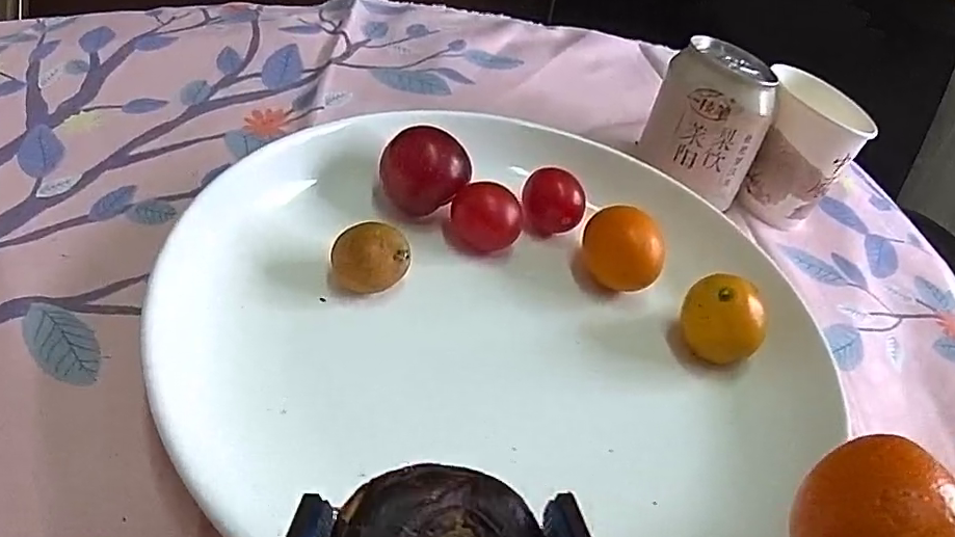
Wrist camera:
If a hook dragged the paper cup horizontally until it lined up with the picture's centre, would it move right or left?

left

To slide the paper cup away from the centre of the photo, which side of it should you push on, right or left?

left

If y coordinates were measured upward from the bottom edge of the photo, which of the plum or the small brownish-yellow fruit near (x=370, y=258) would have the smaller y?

the small brownish-yellow fruit

